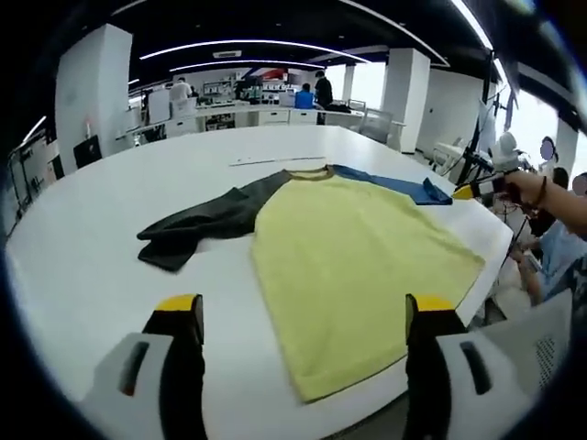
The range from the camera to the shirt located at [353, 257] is 259 millimetres.
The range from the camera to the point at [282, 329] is 171 millimetres.
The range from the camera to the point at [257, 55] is 4751 millimetres.
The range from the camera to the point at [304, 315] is 185 millimetres.
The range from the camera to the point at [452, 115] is 3147 millimetres.
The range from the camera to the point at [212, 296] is 191 millimetres.
